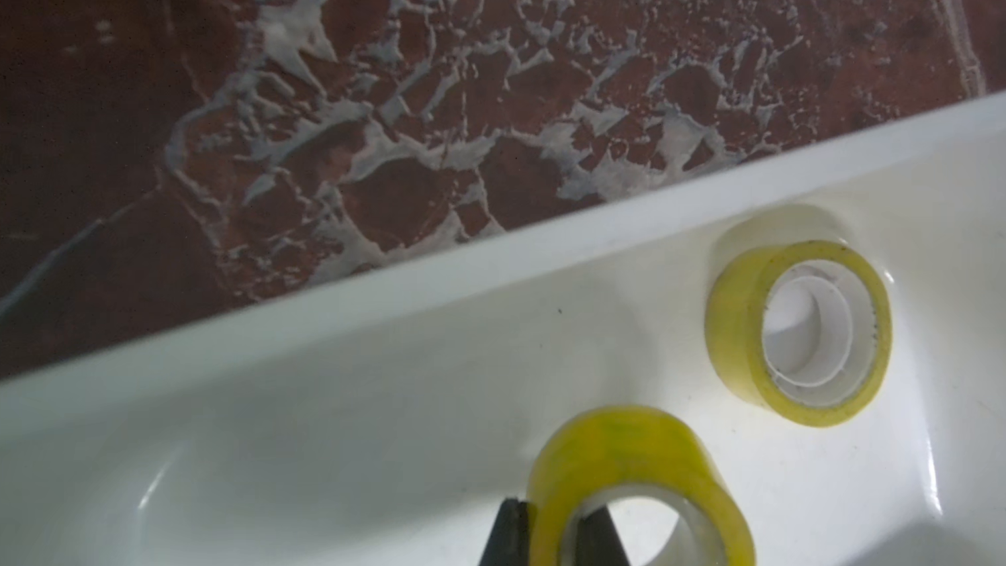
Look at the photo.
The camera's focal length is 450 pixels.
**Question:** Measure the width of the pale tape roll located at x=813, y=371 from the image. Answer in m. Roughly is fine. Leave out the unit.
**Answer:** 0.05

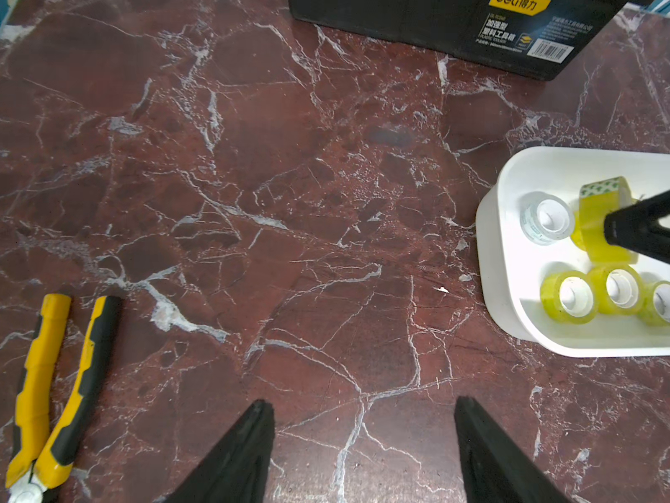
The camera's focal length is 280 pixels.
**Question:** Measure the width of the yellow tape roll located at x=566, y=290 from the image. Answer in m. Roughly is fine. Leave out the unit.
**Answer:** 0.05

